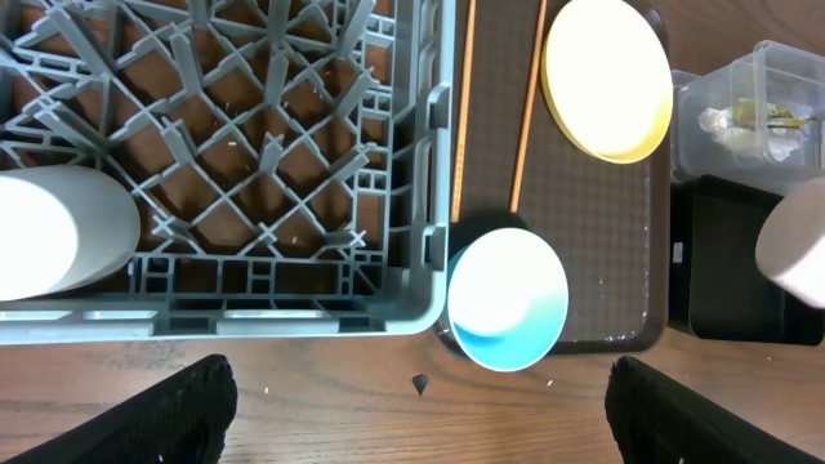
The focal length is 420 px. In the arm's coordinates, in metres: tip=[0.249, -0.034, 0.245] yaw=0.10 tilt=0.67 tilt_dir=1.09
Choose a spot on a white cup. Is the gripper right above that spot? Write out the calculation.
White cup: at (70, 218)
Spot straight below the gripper: (298, 309)
Gap right in the picture ~ -0.111 m
Gap up in the picture ~ 0.047 m
Picture right, in the arm's axes = (cos(yaw), sin(yaw)) = (cos(0.10), sin(0.10)) = (0.995, 0.100)
Picture up, in the arm's axes = (-sin(yaw), cos(yaw)) = (-0.100, 0.995)
Move = gap right * picture right + gap up * picture up = -0.111 * (0.995, 0.100) + 0.047 * (-0.100, 0.995) = (-0.115, 0.036) m
New position = tip + move = (0.249, -0.034) + (-0.115, 0.036) = (0.134, 0.002) m
Length of the move = sqrt((-0.115)**2 + 0.036**2) = 0.121 m
Lined up (within 0.02 m)? 0.121 >= 0.02, so no
